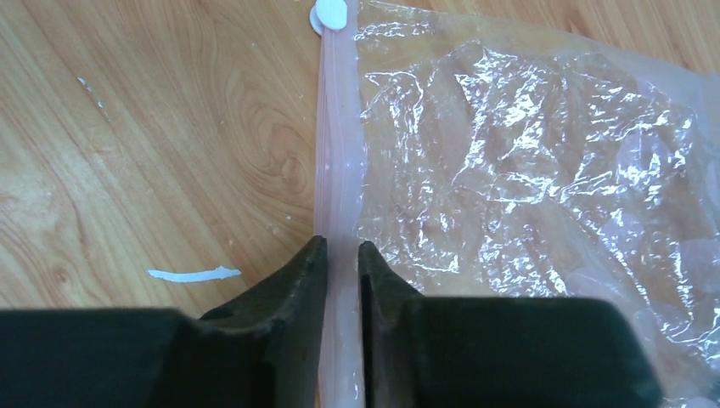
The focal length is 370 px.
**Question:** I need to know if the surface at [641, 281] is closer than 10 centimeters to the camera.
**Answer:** No

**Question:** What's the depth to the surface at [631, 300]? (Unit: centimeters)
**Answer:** 21.7

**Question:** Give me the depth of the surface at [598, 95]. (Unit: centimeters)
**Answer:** 21.5

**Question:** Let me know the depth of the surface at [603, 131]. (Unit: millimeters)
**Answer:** 214

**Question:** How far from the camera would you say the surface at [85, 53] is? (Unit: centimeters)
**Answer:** 13.2

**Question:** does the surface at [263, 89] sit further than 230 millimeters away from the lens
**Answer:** No

